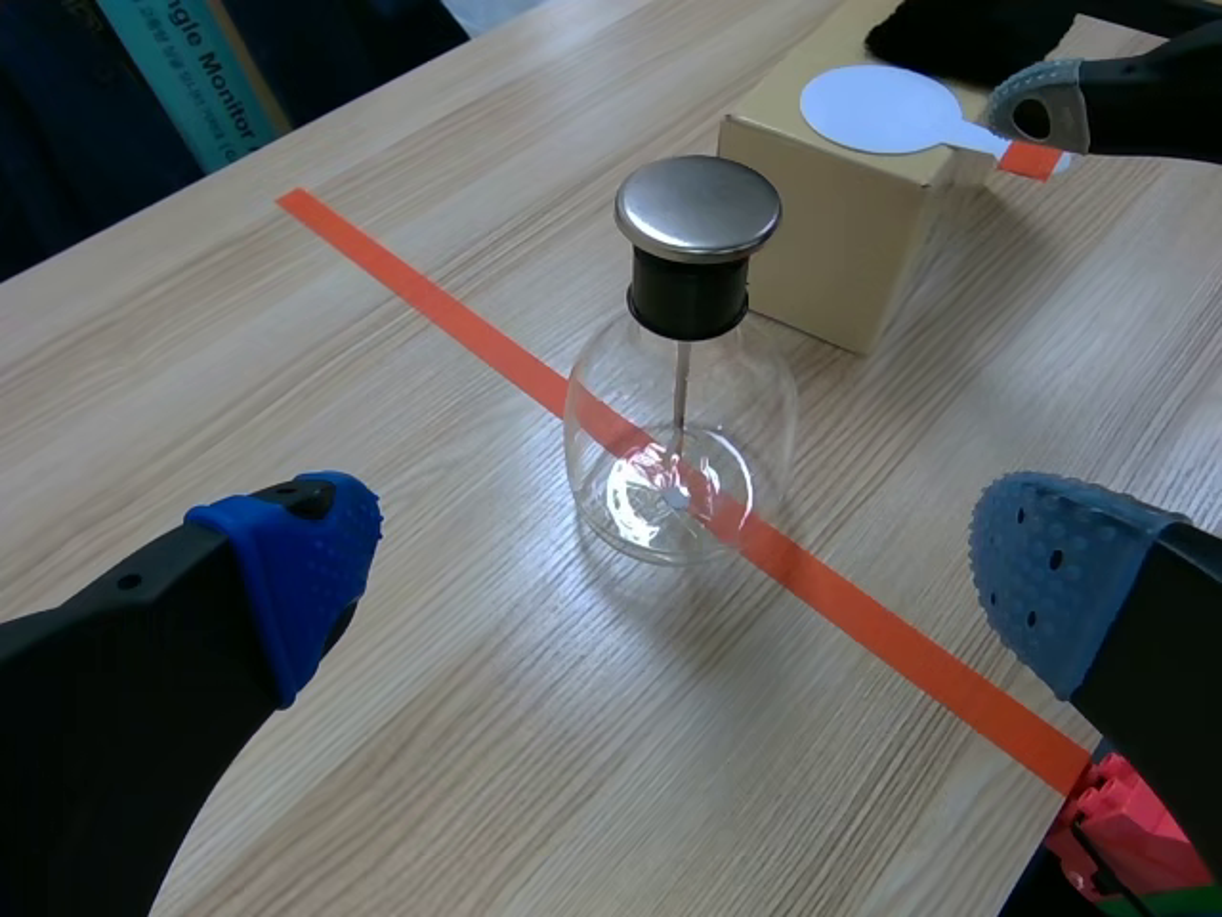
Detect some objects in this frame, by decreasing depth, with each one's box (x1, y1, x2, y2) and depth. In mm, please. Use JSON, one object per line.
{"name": "beige cardboard box", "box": [718, 0, 993, 353], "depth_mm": 338}
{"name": "white round paddle", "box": [800, 65, 1010, 160], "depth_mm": 326}
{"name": "orange tape strip", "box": [279, 189, 1090, 795], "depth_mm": 276}
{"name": "clear glass bottle", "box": [565, 157, 796, 564], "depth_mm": 266}
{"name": "pink plastic object", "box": [1044, 755, 1212, 902], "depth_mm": 240}

